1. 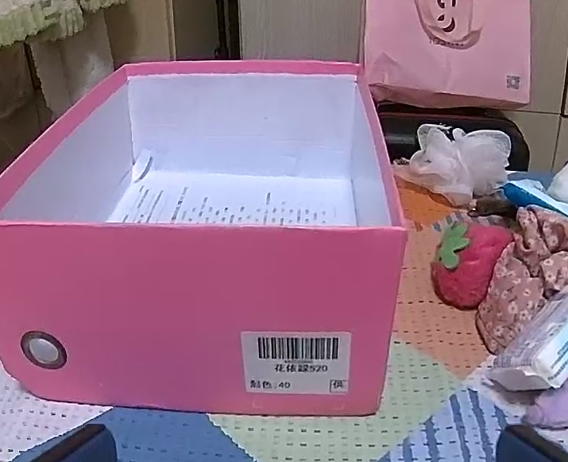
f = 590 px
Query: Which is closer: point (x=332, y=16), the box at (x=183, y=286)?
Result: the box at (x=183, y=286)
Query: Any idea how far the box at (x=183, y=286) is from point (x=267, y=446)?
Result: 0.091 m
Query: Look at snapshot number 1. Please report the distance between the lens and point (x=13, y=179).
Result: 0.303 m
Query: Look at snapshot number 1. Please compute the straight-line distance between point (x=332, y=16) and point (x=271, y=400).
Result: 1.000 m
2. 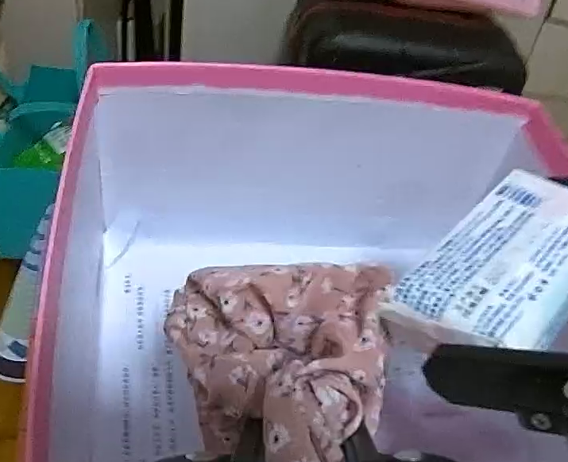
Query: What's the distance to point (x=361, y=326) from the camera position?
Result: 0.145 m
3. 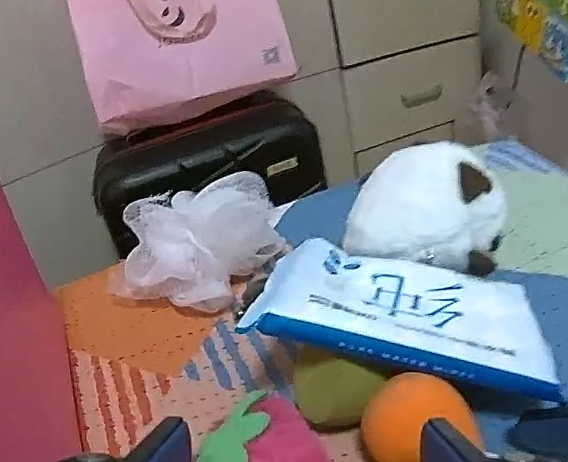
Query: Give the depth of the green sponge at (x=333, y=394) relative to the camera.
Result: 0.230 m
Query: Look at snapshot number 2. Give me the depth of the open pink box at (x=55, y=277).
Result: 0.161 m
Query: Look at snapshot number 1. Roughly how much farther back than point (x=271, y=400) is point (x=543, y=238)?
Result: 0.065 m
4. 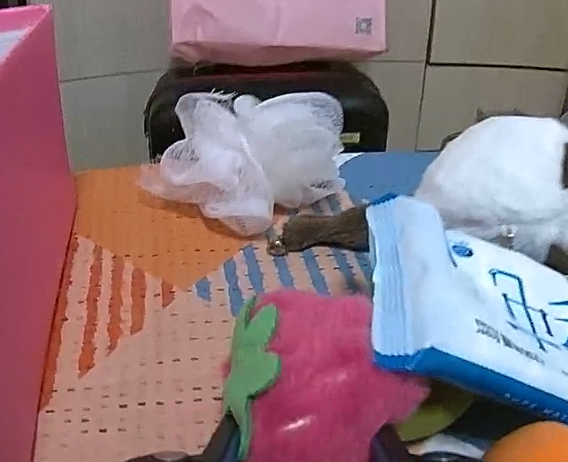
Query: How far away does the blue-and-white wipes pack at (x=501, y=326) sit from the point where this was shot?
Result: 0.165 m
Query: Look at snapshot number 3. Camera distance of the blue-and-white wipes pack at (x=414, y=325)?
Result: 0.224 m
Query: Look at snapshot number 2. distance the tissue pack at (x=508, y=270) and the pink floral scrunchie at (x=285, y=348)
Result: 0.064 m
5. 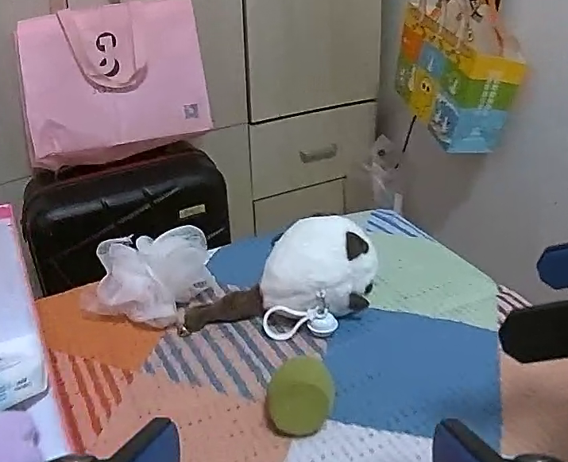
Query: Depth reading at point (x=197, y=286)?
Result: 0.451 m
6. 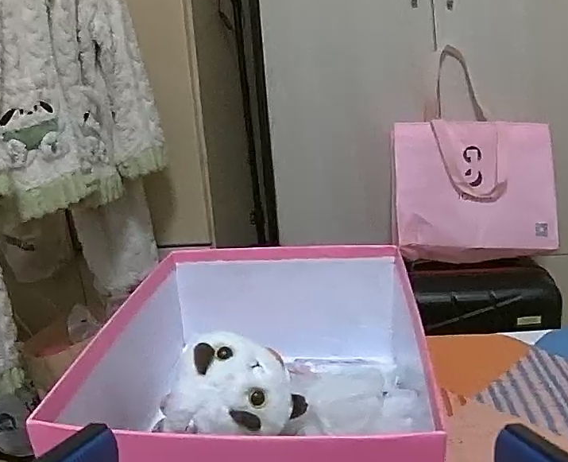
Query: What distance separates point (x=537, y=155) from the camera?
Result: 1.073 m
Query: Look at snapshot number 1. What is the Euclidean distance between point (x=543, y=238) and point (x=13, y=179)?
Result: 0.319 m
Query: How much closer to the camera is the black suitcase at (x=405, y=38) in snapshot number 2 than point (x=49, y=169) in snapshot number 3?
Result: 0.185 m
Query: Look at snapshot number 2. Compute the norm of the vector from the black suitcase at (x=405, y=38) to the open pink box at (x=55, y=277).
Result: 0.750 m
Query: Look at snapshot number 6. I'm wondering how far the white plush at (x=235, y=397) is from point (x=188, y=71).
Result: 1.099 m
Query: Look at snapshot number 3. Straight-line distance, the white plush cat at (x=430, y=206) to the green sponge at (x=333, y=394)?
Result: 0.101 m
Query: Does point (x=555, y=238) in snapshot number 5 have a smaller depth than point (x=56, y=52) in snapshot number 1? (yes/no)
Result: yes
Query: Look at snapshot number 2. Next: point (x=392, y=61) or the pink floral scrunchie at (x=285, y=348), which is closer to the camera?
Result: the pink floral scrunchie at (x=285, y=348)
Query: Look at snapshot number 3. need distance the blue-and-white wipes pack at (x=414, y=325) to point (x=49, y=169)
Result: 0.914 m
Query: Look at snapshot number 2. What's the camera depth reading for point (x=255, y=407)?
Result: 0.134 m
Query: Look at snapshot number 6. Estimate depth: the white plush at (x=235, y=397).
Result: 0.314 m
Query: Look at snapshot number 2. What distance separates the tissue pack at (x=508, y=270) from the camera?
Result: 0.154 m
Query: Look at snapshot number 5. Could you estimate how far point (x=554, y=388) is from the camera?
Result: 0.366 m
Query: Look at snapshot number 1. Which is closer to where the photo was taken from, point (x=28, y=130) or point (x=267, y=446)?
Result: point (x=267, y=446)
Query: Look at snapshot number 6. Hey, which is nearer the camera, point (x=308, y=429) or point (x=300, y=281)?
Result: point (x=308, y=429)
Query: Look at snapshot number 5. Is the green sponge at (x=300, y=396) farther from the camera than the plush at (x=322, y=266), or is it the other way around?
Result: the plush
